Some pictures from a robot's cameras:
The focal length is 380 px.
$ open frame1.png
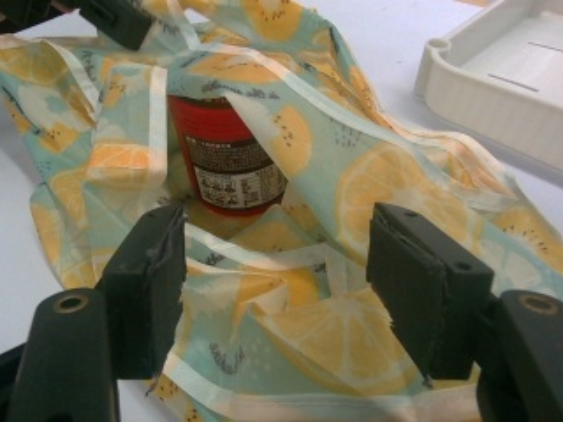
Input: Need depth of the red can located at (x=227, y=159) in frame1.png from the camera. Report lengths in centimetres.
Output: Roughly 18.5cm.
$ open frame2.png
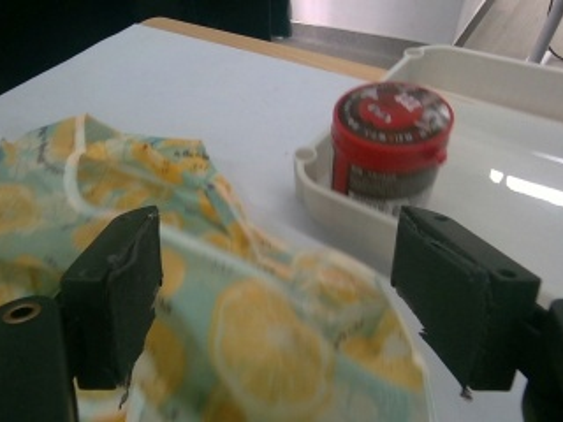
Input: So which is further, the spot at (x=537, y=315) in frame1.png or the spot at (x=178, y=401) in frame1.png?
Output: Farther: the spot at (x=178, y=401) in frame1.png
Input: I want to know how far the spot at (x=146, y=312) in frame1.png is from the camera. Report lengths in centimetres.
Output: I'd say 6.8cm.
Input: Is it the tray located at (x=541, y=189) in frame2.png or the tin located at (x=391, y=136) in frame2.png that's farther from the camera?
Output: The tray sits farther back.
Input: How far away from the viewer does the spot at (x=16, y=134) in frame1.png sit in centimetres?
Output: That's 28.3cm.
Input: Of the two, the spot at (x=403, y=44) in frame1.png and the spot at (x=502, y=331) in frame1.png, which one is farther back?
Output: The spot at (x=403, y=44) in frame1.png lies farther out.
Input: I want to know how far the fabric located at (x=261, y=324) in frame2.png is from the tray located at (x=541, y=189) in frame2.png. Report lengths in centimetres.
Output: ~22.0cm
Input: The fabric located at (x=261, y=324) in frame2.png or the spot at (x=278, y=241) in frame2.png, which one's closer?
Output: It looks like the fabric located at (x=261, y=324) in frame2.png is nearer.
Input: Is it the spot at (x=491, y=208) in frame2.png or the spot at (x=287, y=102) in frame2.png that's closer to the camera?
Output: The spot at (x=491, y=208) in frame2.png is nearer the lens.
